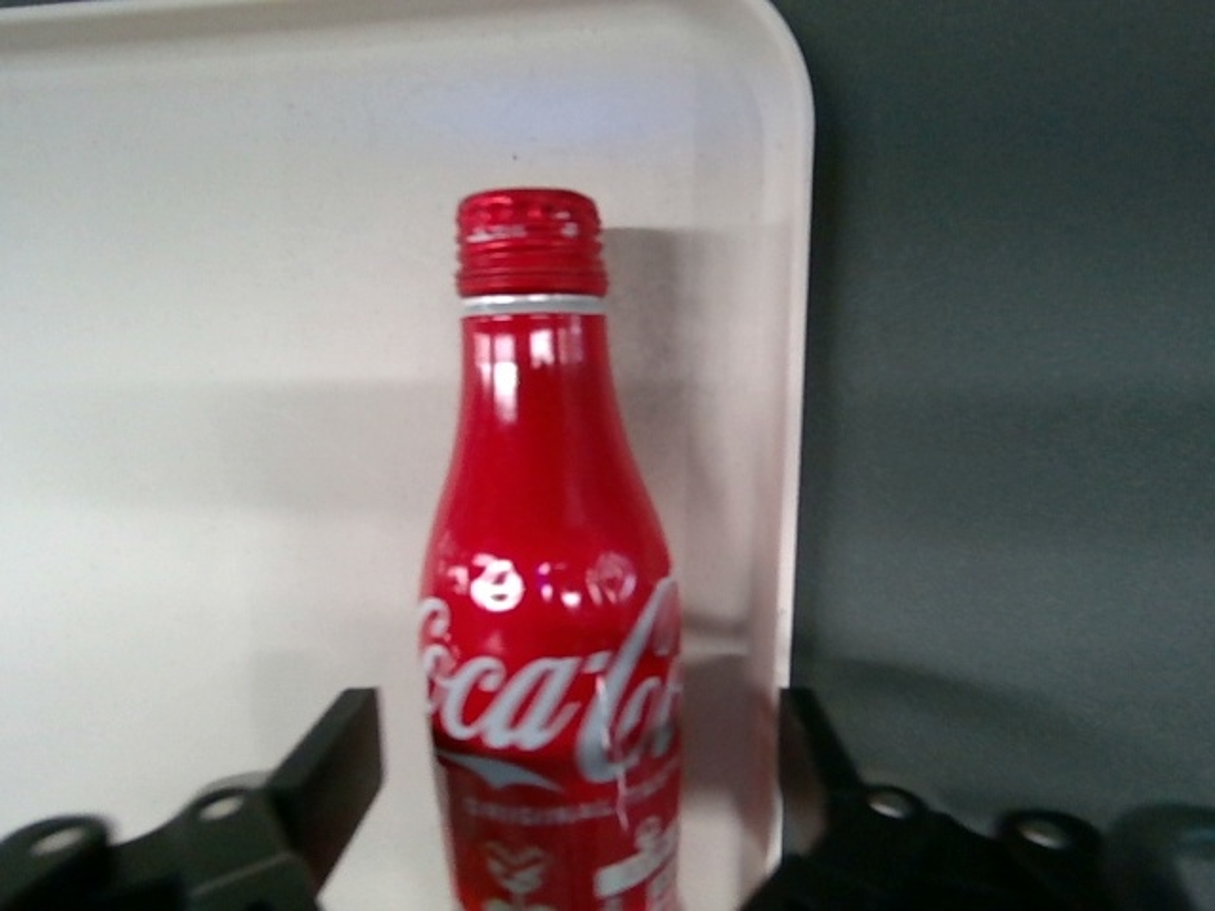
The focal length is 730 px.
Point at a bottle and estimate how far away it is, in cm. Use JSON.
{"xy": [551, 602], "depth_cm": 12.5}
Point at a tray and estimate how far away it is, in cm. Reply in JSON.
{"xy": [234, 179], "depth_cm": 17.9}
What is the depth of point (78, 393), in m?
0.196
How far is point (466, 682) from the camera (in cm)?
12.8
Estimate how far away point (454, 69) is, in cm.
16.6
